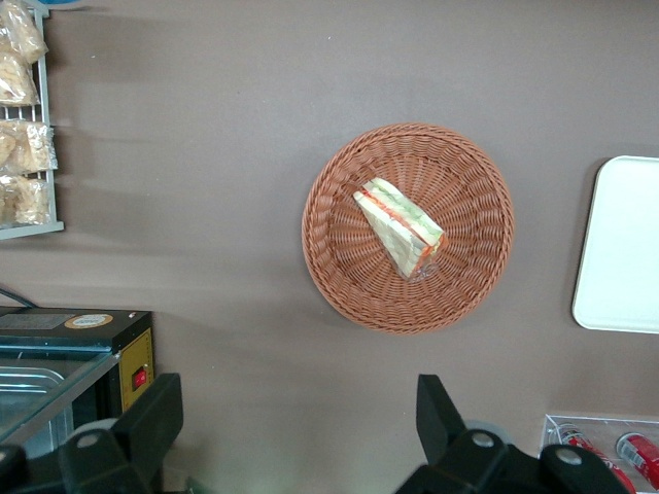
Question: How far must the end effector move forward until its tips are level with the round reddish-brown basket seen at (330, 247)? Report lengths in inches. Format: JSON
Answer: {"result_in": 17.0}

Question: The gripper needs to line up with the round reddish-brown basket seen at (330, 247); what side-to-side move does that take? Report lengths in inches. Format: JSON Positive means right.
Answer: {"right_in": 0.4}

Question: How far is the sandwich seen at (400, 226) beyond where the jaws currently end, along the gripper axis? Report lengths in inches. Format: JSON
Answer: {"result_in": 13.6}

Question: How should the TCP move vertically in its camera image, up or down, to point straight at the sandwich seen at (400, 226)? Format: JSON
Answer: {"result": "up"}

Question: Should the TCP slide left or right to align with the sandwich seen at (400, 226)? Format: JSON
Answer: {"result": "right"}

